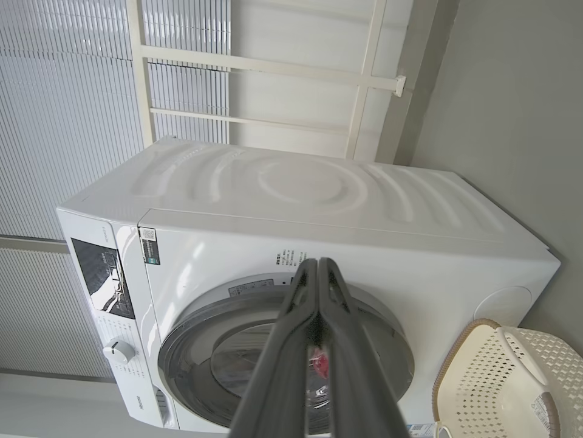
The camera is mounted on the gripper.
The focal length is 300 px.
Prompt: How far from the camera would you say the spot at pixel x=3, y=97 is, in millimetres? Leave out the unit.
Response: 1207

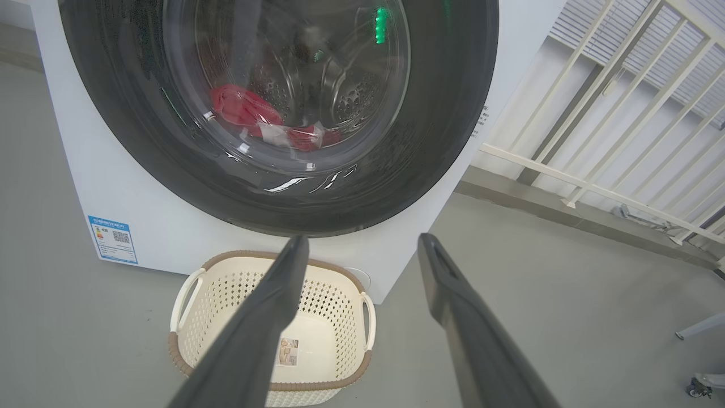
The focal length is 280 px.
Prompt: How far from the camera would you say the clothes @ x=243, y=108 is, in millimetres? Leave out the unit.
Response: 431

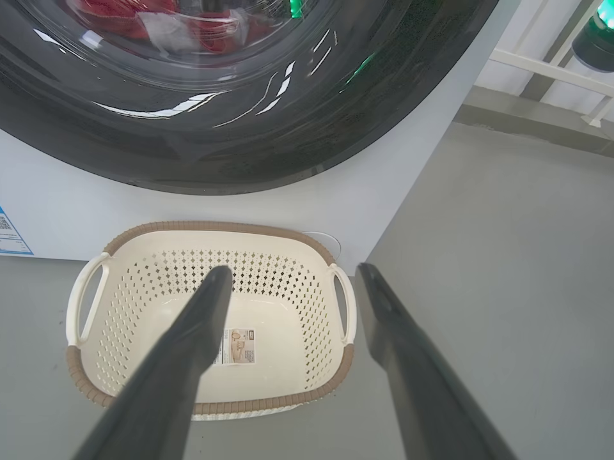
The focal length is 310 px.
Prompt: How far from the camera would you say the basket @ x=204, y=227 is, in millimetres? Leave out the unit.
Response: 405

